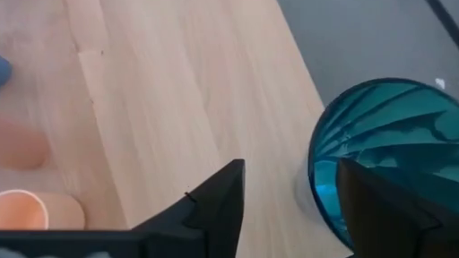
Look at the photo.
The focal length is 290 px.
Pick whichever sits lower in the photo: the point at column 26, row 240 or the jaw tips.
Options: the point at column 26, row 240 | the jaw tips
the point at column 26, row 240

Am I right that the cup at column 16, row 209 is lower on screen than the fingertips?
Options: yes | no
yes

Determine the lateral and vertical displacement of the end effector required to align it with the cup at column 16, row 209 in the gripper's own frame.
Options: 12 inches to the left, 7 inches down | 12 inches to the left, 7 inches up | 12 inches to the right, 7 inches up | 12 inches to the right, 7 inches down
12 inches to the left, 7 inches down

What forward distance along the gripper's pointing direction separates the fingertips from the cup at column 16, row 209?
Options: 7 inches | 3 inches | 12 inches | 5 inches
7 inches

